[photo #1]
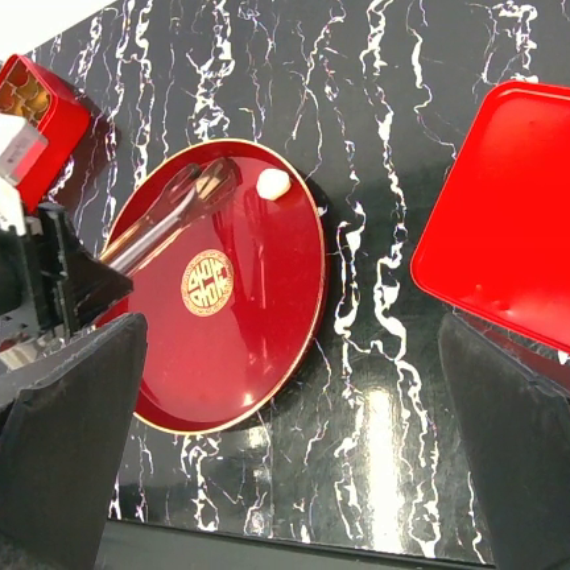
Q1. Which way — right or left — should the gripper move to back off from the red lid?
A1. Left.

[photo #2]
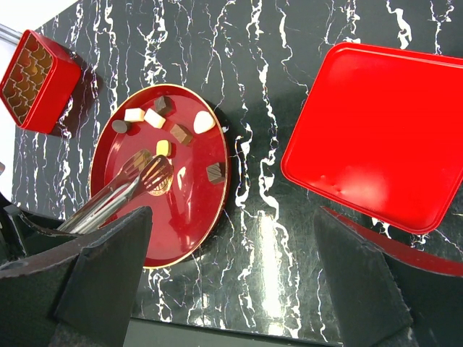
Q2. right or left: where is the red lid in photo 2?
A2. Right.

